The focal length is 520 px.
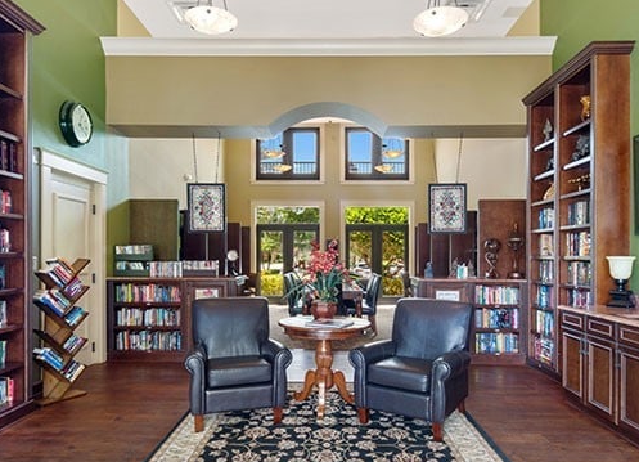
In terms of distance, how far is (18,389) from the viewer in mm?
4157

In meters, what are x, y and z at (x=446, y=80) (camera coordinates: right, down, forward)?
(1.50, -1.78, 6.11)

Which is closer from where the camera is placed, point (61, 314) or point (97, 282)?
point (61, 314)

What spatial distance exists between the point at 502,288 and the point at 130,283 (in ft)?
14.7

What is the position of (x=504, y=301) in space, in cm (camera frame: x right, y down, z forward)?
(221, 84, 628)

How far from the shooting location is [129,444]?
3684mm

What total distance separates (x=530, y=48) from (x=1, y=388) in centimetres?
624

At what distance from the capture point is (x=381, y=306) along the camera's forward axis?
12.3 m

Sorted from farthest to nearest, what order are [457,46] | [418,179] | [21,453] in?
[418,179], [457,46], [21,453]

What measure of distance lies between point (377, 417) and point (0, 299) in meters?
3.13

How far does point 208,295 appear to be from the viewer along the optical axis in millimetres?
6347

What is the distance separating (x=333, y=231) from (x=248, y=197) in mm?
2436

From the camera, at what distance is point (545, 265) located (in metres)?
5.75

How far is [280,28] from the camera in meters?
7.12

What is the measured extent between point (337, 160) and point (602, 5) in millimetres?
9307

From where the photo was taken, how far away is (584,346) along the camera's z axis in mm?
4229

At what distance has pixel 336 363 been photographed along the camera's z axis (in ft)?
20.2

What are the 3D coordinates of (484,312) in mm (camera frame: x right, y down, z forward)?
(1969, 966, 6306)

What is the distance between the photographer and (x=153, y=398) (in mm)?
4794

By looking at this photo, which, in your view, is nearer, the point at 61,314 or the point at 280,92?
the point at 61,314

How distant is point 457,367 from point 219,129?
157 inches

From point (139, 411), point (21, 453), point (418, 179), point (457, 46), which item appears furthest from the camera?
point (418, 179)

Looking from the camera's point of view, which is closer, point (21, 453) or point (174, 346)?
point (21, 453)
